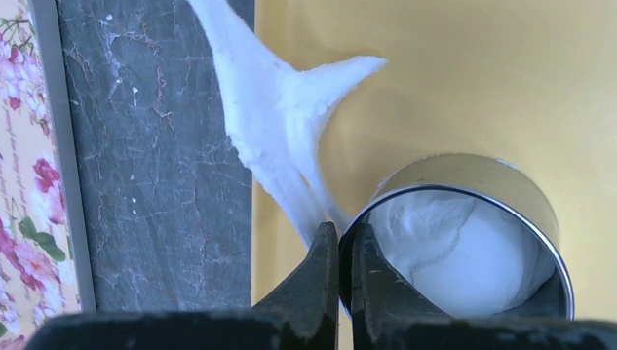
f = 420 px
Query: Depth estimate for point x=1, y=156, please. Give it in centimetres. A rough figure will do. Spell it out.
Result: twenty-six centimetres
Query: How far does point x=1, y=156 sit from point x=523, y=67? Give it in centimetres. A rough figure will do. Spell it out.
Result: twenty-eight centimetres
Query: Guess how far point x=120, y=240 is from the lens. Give it in centimetres. A rough figure will do. Spell it out.
Result: twenty-five centimetres
